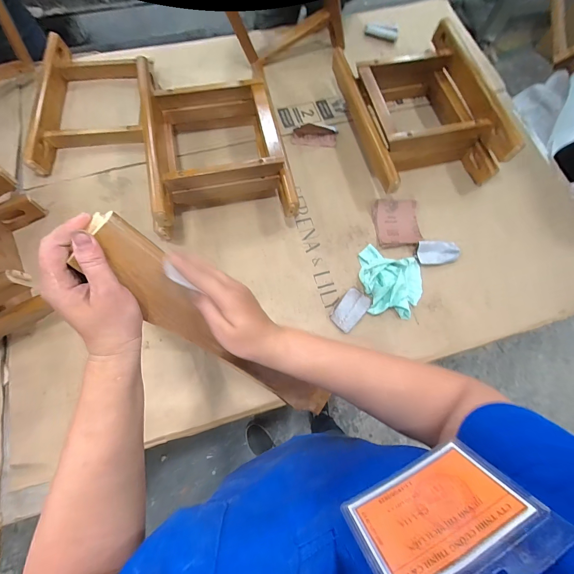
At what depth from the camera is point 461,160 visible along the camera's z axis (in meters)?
0.919

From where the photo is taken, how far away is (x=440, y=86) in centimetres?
93.0

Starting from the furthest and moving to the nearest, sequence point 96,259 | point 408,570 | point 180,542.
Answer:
point 96,259 → point 180,542 → point 408,570

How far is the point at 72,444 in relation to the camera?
27.6 centimetres

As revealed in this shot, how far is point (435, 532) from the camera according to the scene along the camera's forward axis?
178 mm

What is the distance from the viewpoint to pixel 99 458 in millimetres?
275

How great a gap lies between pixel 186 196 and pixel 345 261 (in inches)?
17.73

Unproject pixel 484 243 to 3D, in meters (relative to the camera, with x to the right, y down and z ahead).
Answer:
(0.528, -0.115, 0.810)

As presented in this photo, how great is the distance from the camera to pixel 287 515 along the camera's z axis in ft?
0.748

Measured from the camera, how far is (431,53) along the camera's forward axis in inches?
40.79

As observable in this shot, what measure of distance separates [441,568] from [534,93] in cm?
248.1

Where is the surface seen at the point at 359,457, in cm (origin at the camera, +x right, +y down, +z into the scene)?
(6.6, 15.5, 27.4)

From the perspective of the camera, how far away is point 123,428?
290 millimetres

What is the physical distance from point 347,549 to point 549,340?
1.640 meters

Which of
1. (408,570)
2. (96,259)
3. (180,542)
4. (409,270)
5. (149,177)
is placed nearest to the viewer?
(408,570)

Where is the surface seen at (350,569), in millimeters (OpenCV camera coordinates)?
(38, 171, 183)

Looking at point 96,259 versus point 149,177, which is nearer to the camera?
point 96,259

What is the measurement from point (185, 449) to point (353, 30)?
68.33 inches

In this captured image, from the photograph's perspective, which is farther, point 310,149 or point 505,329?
point 310,149

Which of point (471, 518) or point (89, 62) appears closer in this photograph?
point (471, 518)

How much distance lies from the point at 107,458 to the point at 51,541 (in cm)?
6.9

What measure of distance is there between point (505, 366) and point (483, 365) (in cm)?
9.2

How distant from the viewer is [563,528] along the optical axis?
0.155m
